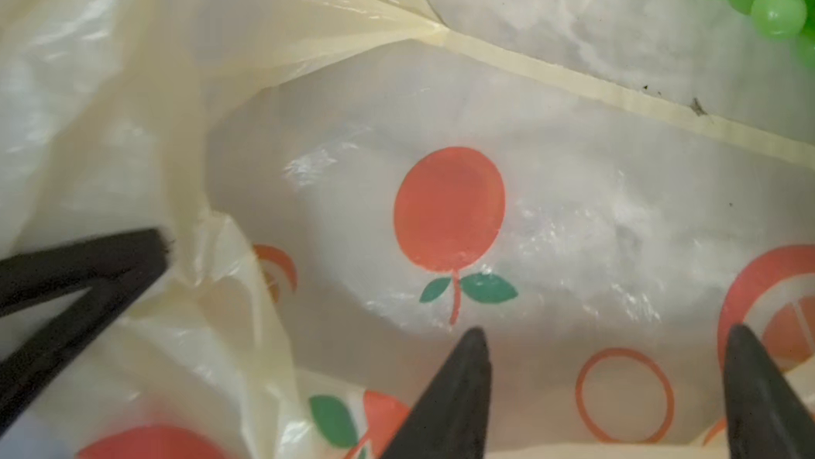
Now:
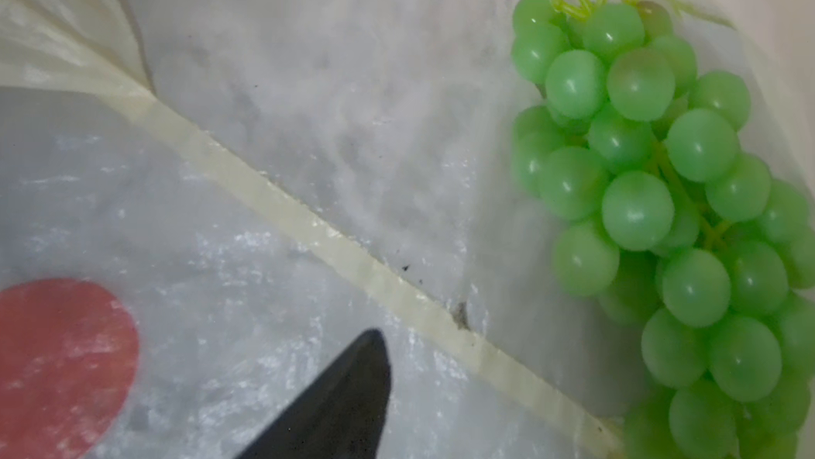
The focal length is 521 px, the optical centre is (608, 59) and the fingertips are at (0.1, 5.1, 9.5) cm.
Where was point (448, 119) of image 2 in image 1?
out of view
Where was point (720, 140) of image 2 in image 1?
out of view
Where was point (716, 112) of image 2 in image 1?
out of view
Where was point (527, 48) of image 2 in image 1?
out of view
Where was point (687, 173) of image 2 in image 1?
out of view
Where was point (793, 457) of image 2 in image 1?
out of view
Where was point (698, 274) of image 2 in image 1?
out of view
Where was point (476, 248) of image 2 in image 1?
[693, 64]
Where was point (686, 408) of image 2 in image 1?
out of view
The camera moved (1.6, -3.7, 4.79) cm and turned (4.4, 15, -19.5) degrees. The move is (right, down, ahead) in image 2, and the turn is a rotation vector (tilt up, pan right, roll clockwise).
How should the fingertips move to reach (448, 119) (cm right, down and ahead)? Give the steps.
Match in image 1: out of view, so can't triangulate
Depth ~ 17.4 cm
Right of the camera = (x - centre x) * depth / focal length = (448 - 608) * 17.4 / 521 = -5.3 cm
Down from the camera = (y - centre y) * depth / focal length = (119 - 59) * 17.4 / 521 = 2.0 cm
From the fingertips = (right, down, depth) - fingertips = (-5.3, 2.0, 17.4) - (0.1, 5.1, 9.5) = (-5.4, -3.1, 7.9) cm
Would the fingertips close on that exact spot? no
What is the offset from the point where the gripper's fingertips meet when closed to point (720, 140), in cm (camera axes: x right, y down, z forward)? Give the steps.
Match in image 1: out of view, so can't triangulate
Depth ~ 14.0 cm
Right of the camera ~ 3.0 cm
Down from the camera ~ 2.0 cm
From the fingertips = (right, down, depth) - fingertips = (3.0, 2.0, 14.0) - (0.1, 5.1, 9.5) = (2.9, -3.1, 4.5) cm
Would the fingertips close on that exact spot? no
